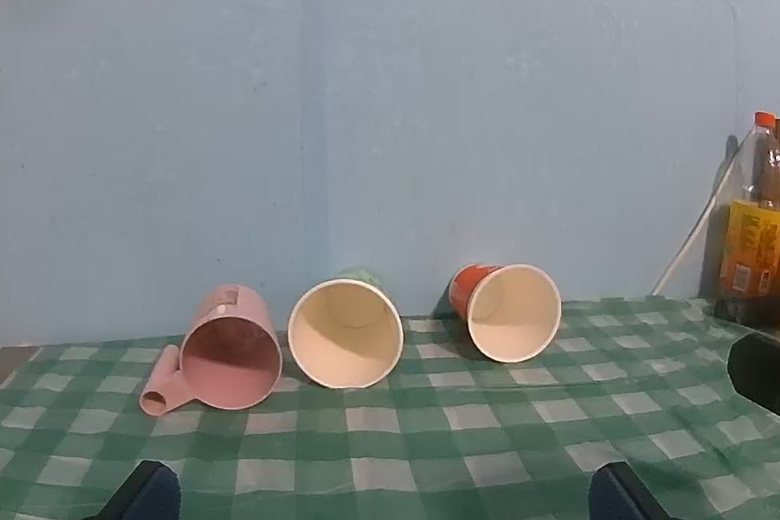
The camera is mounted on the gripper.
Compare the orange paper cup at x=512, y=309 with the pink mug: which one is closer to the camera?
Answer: pink mug
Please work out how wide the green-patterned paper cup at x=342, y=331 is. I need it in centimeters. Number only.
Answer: 8.7
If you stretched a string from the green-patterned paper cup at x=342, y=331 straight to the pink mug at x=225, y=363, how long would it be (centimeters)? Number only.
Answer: 10.2
